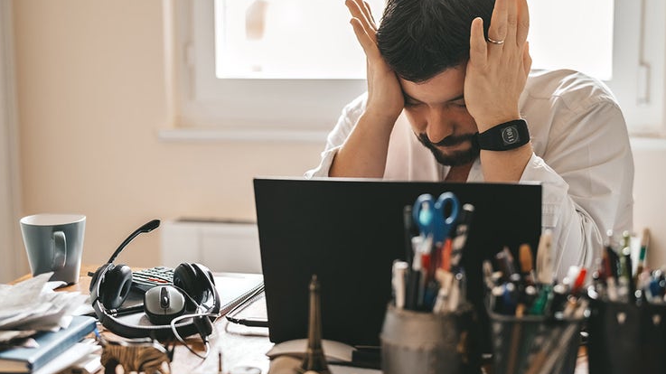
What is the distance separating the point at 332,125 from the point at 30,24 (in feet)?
3.32

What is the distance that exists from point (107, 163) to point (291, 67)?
65 cm

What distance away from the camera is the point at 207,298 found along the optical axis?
1.24 m

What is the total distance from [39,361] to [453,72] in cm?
82

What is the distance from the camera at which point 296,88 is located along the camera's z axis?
242 centimetres

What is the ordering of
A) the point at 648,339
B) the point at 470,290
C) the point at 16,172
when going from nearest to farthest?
1. the point at 648,339
2. the point at 470,290
3. the point at 16,172

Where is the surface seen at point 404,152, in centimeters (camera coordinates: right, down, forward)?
(16, -8, 179)

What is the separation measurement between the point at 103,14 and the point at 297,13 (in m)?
0.60

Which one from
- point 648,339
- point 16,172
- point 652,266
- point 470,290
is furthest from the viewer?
point 16,172

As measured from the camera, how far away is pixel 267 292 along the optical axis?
103cm

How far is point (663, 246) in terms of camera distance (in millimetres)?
2164

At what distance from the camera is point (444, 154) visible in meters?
1.57

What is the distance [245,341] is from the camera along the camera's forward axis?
1118mm

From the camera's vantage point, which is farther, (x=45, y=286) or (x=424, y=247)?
(x=45, y=286)

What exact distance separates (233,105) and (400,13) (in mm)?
1170

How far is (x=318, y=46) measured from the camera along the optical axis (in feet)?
7.99

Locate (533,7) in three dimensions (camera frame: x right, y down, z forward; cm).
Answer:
(56, -50, 229)

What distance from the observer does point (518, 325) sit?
31.4 inches

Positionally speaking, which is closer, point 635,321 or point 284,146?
point 635,321

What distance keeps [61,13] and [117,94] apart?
0.31 meters

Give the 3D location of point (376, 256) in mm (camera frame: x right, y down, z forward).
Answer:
(52, 82, 973)

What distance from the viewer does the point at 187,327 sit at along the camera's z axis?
114 centimetres
